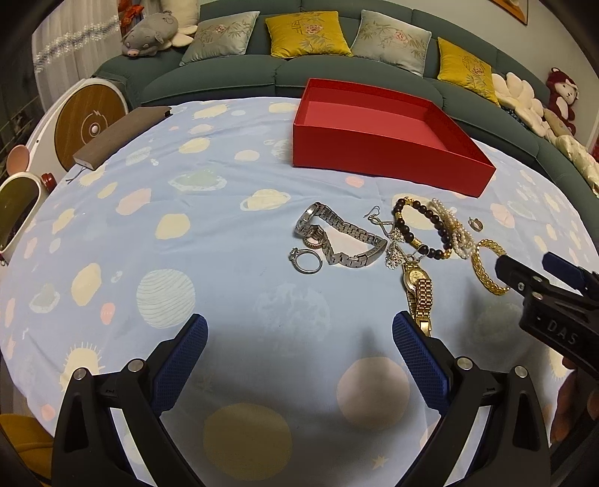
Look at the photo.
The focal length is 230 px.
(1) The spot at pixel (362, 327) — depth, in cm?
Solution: 14.0 cm
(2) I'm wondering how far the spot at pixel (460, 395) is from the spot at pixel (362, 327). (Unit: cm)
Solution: 9.3 cm
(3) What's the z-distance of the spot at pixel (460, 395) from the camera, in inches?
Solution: 1.9 in
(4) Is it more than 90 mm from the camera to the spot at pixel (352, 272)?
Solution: yep
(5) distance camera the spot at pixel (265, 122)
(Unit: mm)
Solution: 306 mm
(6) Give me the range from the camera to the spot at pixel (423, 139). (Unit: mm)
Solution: 310 mm
